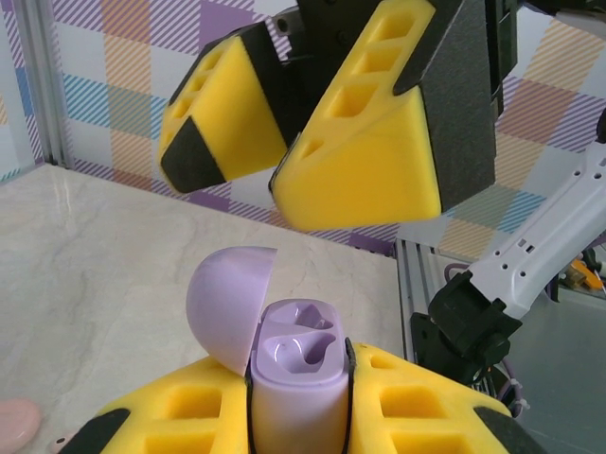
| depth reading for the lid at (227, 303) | 68mm |
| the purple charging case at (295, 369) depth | 75mm |
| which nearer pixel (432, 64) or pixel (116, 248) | pixel (432, 64) |
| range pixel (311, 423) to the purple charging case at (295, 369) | 11mm |
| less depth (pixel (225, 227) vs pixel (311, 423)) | pixel (311, 423) |
